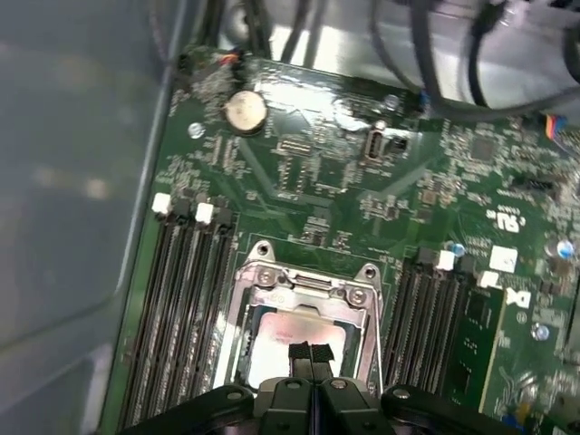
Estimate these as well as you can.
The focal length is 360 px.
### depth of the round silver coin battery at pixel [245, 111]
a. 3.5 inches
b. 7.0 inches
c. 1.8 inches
b

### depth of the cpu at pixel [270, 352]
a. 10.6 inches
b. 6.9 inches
b

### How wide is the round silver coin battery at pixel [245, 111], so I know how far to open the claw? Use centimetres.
2.1 centimetres

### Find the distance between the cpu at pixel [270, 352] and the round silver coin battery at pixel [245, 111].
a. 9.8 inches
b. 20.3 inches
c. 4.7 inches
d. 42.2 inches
c

